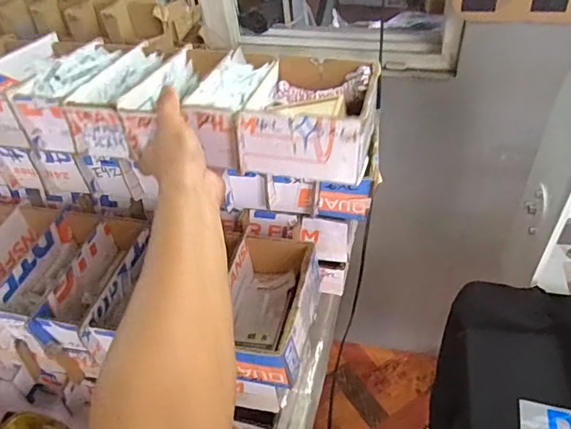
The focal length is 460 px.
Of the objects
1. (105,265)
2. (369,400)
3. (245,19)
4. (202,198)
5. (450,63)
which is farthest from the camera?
(369,400)

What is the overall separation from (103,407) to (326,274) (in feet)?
1.398

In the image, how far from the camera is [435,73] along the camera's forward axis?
809 mm

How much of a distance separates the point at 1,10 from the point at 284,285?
582mm

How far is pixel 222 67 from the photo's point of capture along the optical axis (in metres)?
0.564

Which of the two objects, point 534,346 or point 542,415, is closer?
point 542,415

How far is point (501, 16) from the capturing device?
27.58 inches

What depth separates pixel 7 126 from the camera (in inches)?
22.74

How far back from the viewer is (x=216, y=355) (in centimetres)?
33.5

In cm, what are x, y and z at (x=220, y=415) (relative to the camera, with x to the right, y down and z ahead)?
(-4.2, 13.3, 30.9)

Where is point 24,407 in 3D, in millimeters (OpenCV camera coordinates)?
(-388, 289, 725)

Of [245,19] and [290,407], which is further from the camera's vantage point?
[245,19]

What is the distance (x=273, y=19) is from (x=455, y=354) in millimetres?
709

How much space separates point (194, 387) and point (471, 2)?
2.263 ft

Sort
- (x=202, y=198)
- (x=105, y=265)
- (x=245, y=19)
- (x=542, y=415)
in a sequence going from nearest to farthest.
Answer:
(x=202, y=198) → (x=542, y=415) → (x=105, y=265) → (x=245, y=19)

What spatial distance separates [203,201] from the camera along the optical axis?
422mm

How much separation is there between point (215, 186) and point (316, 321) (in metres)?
0.411

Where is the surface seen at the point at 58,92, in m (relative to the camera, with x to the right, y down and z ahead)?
(-0.262, -0.142, 0.558)

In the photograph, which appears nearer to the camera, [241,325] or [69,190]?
[241,325]

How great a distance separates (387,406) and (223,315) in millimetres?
1246

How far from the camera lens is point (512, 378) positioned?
1.738 feet

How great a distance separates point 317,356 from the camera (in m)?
0.729

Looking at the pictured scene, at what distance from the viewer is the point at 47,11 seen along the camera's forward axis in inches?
28.05
